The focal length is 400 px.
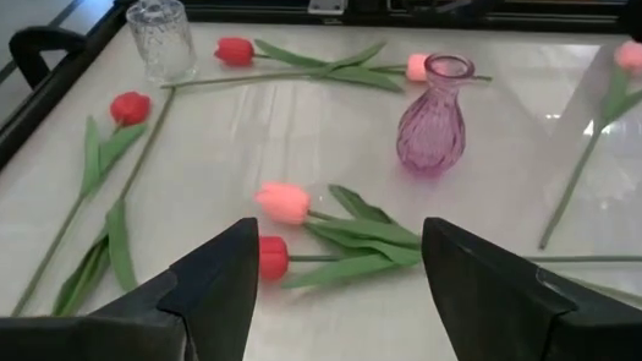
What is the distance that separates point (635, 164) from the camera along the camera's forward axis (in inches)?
15.31

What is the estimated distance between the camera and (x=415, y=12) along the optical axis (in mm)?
550

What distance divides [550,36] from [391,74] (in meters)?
0.245

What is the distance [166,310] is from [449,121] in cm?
31.0

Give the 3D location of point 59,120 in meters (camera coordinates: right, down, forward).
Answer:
(-0.291, -0.067, 0.424)

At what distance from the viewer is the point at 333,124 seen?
42.4 centimetres

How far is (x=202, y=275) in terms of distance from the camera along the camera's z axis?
0.071 m

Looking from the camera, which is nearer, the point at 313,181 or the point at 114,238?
the point at 114,238

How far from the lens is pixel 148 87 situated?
463 mm

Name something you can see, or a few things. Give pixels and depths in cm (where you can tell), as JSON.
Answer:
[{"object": "red tulip", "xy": [272, 256], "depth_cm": 28.5}, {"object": "pink tulip", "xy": [281, 201], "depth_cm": 31.9}, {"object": "clear glass vase", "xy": [160, 39]}]

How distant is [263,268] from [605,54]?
1.698 feet

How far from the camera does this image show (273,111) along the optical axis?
0.437 m

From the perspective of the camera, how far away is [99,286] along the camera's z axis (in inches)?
11.72

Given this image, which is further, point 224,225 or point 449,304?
point 224,225

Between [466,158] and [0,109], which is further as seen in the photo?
[0,109]

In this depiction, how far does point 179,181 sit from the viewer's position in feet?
1.213

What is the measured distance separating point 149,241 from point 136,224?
24 mm

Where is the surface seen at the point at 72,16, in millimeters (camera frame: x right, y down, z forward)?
(-1516, -1000, 2306)
